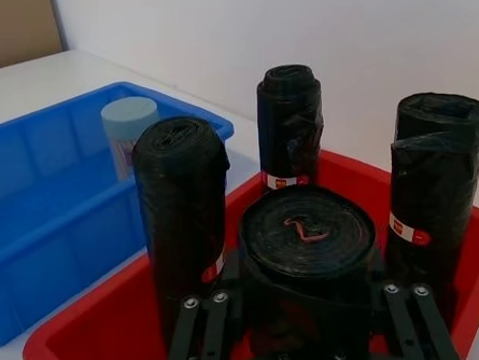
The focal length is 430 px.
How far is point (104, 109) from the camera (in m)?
0.390
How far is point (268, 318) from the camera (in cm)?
12.7
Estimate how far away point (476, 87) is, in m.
0.355
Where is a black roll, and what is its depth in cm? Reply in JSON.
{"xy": [179, 155], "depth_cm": 17.8}
